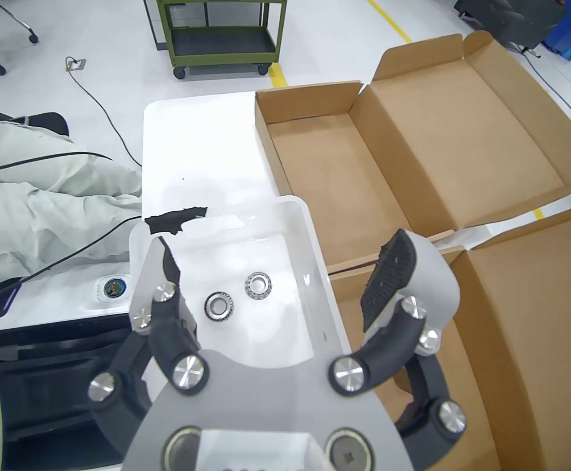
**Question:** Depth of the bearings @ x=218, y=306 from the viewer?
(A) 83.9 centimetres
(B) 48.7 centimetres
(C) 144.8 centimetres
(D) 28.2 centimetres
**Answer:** D

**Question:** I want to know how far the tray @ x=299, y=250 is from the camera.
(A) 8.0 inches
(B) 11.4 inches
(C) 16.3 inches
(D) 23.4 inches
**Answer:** B

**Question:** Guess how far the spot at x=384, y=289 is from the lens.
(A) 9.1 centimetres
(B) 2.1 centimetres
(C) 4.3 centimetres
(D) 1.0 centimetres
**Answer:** A

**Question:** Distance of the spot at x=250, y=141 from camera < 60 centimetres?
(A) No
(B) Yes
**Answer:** B

